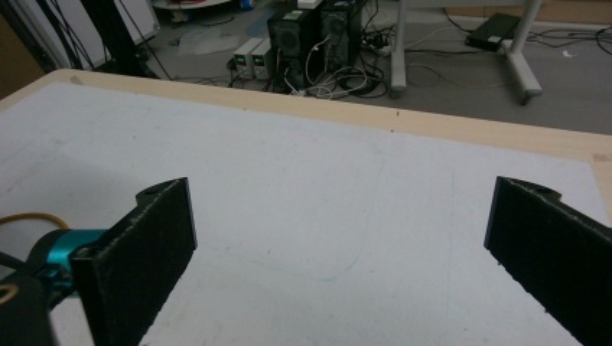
The estimated depth of point (49, 84) from the camera is 55.1 centimeters.
Relative to the camera, point (68, 36) sits at a depth of 104.3 centimeters.
From the look of it, point (217, 140) is 38.9 centimeters from the camera.
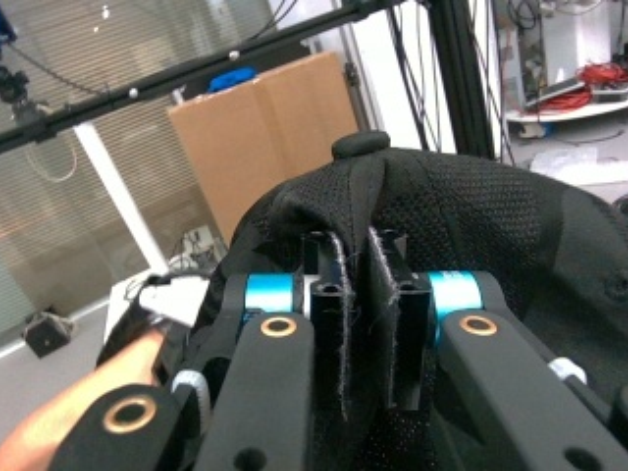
The estimated depth of point (69, 348) from the camera is 187.3 centimeters.
Relative to the camera, point (104, 75) sits at a depth of 177.8 centimeters.
From the look of it, point (523, 140) is 258.5 centimeters from the camera.
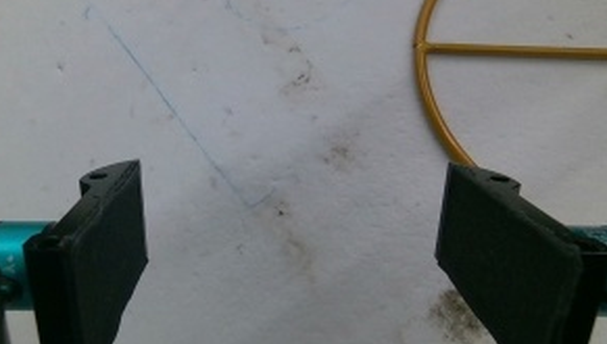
The estimated depth of point (474, 236) from the camera is 9.6 centimeters.
Relative to the camera, point (530, 251) sits at a depth of 7.9 centimeters.
From the look of it, point (476, 219) is 9.5 centimeters from the camera.
